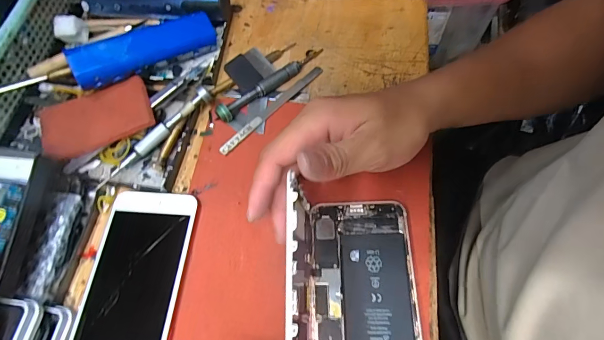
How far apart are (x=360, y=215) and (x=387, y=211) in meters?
0.02

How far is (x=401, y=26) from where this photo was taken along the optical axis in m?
0.38

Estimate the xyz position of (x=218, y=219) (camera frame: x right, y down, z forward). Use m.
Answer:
(-0.070, 0.042, 0.305)

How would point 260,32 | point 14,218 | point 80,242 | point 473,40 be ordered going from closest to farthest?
point 14,218
point 80,242
point 260,32
point 473,40

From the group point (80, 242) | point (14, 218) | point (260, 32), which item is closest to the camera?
point (14, 218)

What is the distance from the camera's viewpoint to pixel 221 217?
12.04 inches

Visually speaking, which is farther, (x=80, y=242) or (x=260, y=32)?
(x=260, y=32)

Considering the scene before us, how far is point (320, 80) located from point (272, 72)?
48mm

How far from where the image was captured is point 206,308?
276 mm

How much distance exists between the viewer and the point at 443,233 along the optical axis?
46.3 centimetres

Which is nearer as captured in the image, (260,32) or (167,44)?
(167,44)

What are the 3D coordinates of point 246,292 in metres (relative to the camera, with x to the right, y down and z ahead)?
(-0.043, 0.094, 0.280)

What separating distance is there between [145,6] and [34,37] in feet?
0.36

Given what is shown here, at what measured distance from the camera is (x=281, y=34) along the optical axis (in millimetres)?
388

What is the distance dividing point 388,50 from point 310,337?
0.28m

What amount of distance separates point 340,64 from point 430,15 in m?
0.18

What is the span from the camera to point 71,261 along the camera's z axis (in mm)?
296

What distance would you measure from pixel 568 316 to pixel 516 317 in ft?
0.13

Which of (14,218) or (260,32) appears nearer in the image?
(14,218)

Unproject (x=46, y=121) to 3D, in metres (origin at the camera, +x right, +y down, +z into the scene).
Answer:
(-0.231, -0.044, 0.329)

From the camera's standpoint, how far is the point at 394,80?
354 mm

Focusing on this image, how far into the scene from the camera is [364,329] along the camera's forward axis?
259mm

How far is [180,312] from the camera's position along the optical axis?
0.27 meters
